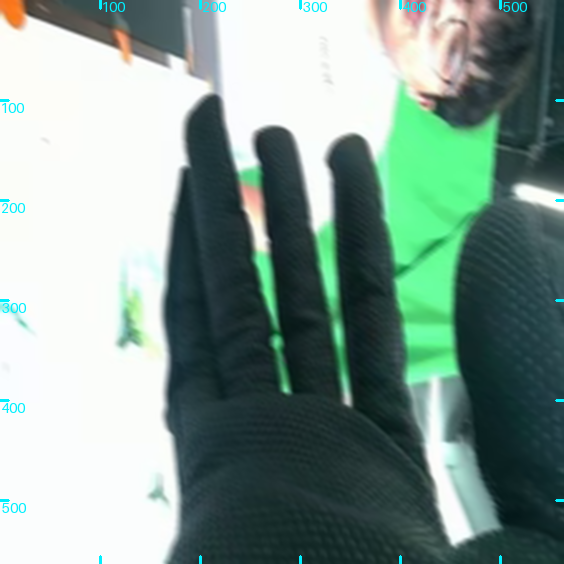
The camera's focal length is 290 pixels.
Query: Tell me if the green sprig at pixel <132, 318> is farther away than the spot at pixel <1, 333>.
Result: Yes
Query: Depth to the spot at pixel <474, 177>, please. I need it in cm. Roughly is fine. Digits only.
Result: 118
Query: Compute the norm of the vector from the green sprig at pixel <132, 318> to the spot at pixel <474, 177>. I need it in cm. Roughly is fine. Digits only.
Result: 136
